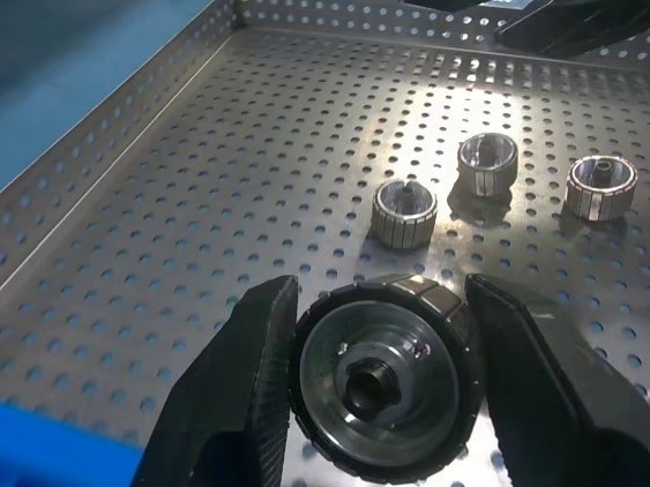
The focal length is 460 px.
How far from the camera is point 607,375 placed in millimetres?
64

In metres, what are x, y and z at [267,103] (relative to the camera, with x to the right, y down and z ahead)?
(-0.045, -0.109, 0.354)

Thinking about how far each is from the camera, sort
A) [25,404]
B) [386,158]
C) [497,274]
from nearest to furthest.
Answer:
[25,404] < [497,274] < [386,158]

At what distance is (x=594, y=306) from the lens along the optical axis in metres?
0.223

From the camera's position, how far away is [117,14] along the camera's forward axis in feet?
1.551

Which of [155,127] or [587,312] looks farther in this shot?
[155,127]

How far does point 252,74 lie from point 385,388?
355 millimetres

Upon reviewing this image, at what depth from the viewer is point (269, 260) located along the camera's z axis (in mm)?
249

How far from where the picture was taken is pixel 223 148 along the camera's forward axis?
1.050 ft

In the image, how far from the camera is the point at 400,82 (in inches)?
14.57

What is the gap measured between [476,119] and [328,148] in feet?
0.378

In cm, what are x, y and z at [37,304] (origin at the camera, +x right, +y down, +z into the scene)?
(-15.1, 3.2, 23.6)

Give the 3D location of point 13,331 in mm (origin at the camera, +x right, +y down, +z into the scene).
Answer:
(-156, 44, 225)

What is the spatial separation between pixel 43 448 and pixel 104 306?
4.39 inches

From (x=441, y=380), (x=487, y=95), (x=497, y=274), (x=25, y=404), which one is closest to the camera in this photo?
(x=441, y=380)

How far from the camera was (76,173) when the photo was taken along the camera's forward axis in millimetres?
281

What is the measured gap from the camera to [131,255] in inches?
10.04

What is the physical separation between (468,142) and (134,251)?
210 mm

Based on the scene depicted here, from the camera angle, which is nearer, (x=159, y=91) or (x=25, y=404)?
(x=25, y=404)

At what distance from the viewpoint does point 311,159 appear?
0.306 metres

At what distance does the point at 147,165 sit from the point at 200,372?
27.0cm

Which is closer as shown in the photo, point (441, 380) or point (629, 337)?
point (441, 380)

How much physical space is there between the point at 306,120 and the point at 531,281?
19.5 cm
